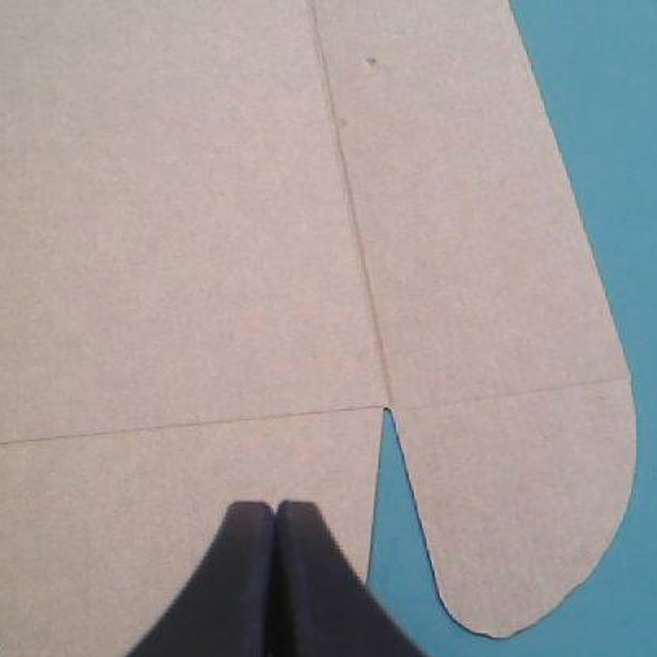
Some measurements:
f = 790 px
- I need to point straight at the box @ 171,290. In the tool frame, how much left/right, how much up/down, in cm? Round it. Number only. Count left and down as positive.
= (+4, +3)
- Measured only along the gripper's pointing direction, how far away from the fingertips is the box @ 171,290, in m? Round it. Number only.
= 0.23
